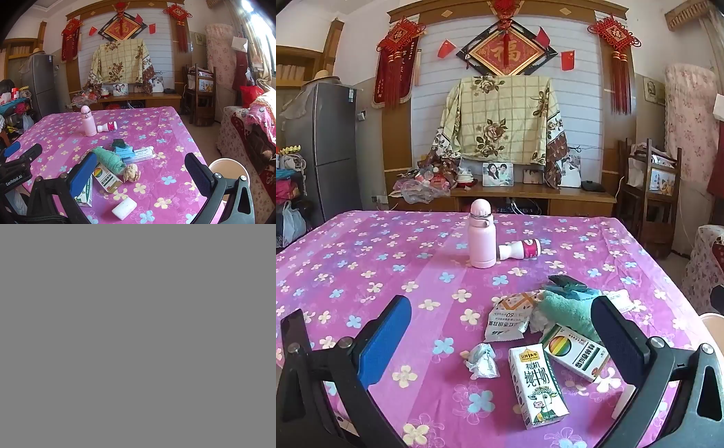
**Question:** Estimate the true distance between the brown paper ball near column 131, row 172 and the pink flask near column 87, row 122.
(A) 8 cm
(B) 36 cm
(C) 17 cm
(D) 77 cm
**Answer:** (B)

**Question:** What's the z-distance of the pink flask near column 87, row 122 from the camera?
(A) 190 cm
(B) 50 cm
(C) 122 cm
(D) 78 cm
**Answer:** (B)

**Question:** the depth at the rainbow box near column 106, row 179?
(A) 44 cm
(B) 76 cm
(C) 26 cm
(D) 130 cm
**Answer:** (C)

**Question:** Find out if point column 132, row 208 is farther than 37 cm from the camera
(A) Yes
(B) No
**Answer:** (B)

